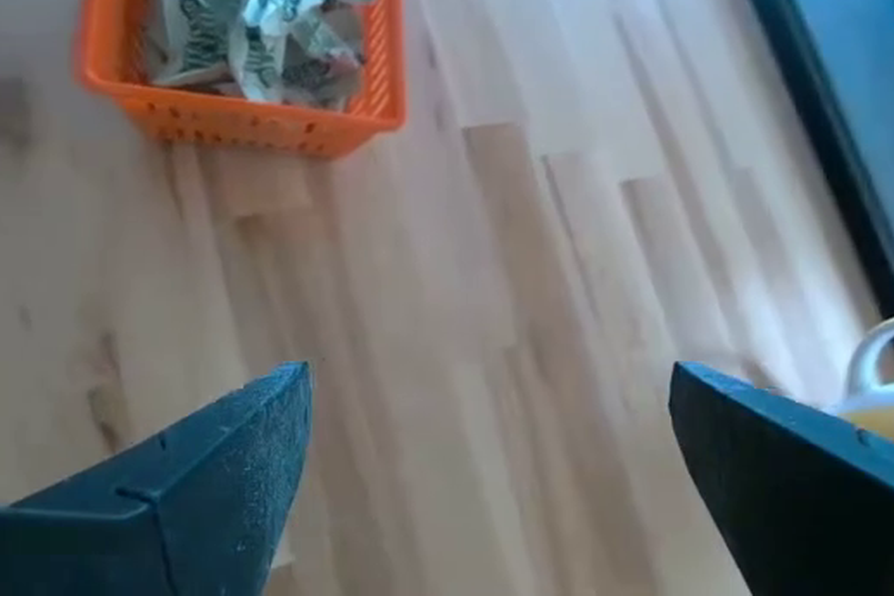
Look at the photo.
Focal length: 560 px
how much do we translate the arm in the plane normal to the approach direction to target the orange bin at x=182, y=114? left 11 centimetres, then up 4 centimetres
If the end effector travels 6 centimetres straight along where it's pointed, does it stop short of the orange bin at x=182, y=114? yes
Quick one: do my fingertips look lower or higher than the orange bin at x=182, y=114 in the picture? lower
